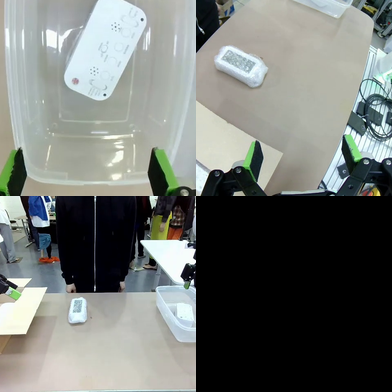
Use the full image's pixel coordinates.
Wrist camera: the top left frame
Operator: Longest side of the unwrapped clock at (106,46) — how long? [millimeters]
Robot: 135 mm
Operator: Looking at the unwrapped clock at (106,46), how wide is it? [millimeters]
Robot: 70 mm
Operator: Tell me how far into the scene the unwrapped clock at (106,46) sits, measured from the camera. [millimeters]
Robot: 287 mm
